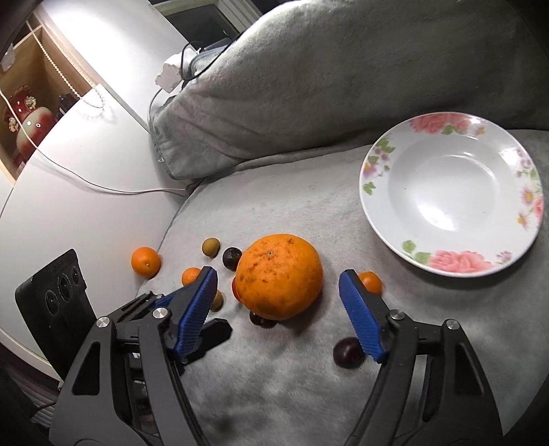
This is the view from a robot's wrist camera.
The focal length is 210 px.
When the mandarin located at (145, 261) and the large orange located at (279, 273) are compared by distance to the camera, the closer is the large orange.
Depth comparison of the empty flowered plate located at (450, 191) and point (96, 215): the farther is point (96, 215).
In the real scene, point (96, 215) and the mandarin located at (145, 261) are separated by 153 millimetres, point to point.
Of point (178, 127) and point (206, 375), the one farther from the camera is point (178, 127).
